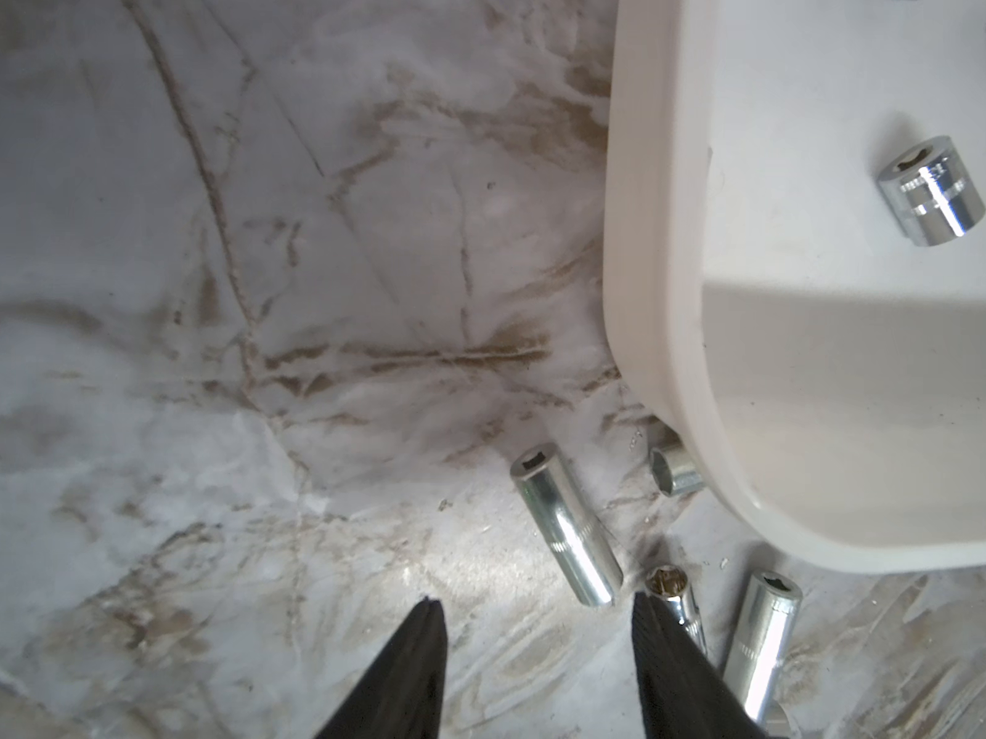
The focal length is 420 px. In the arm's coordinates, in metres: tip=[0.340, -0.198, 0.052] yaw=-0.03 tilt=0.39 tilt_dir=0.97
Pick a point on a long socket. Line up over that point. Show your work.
Long socket: at (565, 526)
Spot straight below the gripper: (515, 533)
Gap right in the picture ≈ 0.013 m
Gap up in the picture ≈ 0.007 m
Picture right, in the arm's axes = (cos(yaw), sin(yaw)) = (cos(-0.03), sin(-0.03)) = (1.000, -0.030)
Picture up, in the arm's axes = (-sin(yaw), cos(yaw)) = (0.030, 1.000)
Move = gap right × picture right + gap up × picture up = 0.013 × (1.000, -0.030) + 0.007 × (0.030, 1.000) = (0.013, 0.007) m
New position = tip + move = (0.340, -0.198) + (0.013, 0.007) = (0.353, -0.191) m
Distance to move = √(0.013² + 0.007²) = 0.015 m
Lined up to begin with (within 0.02 m)? 0.015 < 0.02, so yes
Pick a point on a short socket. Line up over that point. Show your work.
Short socket: at (676, 474)
Spot straight below the gripper: (515, 533)
Gap right in the picture ≈ 0.047 m
Gap up in the picture ≈ 0.020 m
Picture right, in the arm's axes = (cos(yaw), sin(yaw)) = (cos(-0.03), sin(-0.03)) = (1.000, -0.030)
Picture up, in the arm's axes = (-sin(yaw), cos(yaw)) = (0.030, 1.000)
Move = gap right × picture right + gap up × picture up = 0.047 × (1.000, -0.030) + 0.020 × (0.030, 1.000) = (0.048, 0.019) m
New position = tip + move = (0.340, -0.198) + (0.048, 0.019) = (0.388, -0.179) m
Distance to move = √(0.048² + 0.019²) = 0.052 m
Lined up to begin with (within 0.02 m)? 0.052 ≥ 0.02, so no
